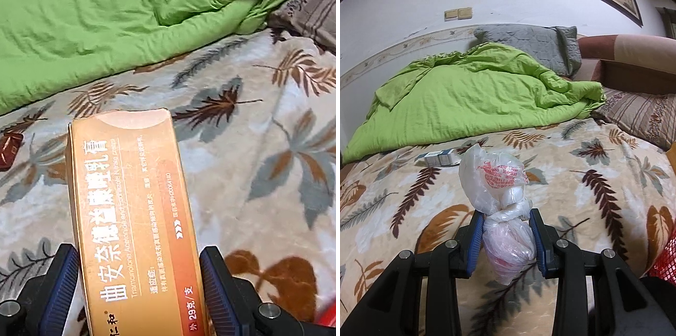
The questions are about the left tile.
further back: pixel (239, 122) or pixel (116, 3)	pixel (116, 3)
further back: pixel (273, 109) or pixel (30, 57)	pixel (30, 57)
further back: pixel (3, 265) or pixel (317, 288)	pixel (3, 265)
pixel (155, 68) distance from lens	573 millimetres
pixel (3, 265) to pixel (30, 57) straight line	546 millimetres
